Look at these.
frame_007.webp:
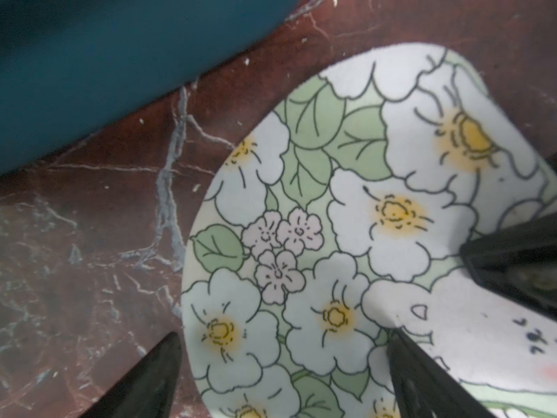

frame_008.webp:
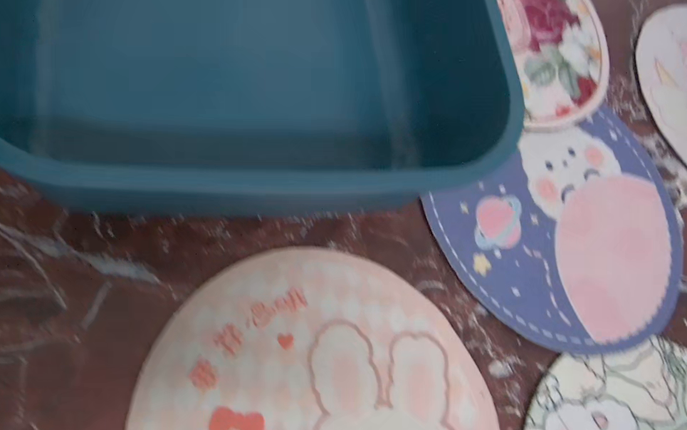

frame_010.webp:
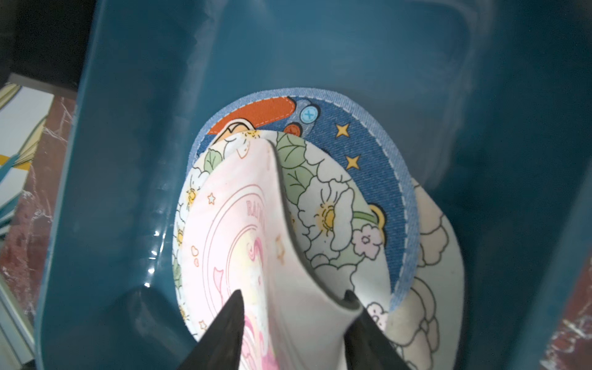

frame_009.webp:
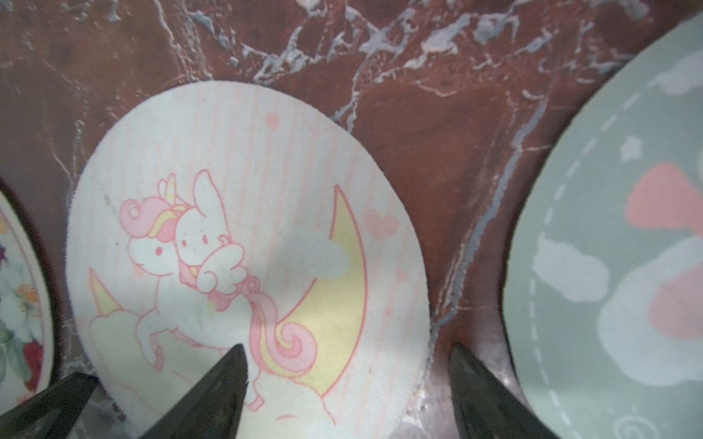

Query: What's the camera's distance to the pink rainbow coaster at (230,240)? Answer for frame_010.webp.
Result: Around 14.9 centimetres
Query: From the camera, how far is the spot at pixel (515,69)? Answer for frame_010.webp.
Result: Around 10.2 centimetres
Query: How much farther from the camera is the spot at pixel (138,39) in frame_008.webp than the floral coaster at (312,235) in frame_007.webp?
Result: 15.3 centimetres
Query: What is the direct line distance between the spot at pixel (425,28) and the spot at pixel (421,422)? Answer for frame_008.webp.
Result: Around 20.1 centimetres
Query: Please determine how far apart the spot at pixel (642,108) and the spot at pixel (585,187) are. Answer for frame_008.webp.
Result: Around 9.6 centimetres
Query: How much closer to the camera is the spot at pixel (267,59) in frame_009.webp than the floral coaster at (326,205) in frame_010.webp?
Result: 2.8 centimetres
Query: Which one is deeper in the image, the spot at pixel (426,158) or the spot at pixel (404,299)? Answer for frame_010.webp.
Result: The spot at pixel (426,158)
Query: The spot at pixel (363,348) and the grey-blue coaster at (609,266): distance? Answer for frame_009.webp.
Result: Around 9.0 centimetres
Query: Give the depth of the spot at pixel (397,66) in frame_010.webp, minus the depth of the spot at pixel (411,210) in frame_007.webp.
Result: 4.8 centimetres
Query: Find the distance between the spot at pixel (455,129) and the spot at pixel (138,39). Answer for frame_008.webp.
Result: Around 17.8 centimetres
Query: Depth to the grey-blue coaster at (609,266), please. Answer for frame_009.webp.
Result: Around 8.2 centimetres
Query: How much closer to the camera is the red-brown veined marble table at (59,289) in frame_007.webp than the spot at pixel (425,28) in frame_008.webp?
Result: 18.2 centimetres
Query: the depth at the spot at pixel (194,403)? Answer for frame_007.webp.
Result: Around 10.7 centimetres
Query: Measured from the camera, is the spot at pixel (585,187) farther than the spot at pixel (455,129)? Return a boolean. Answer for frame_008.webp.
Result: True
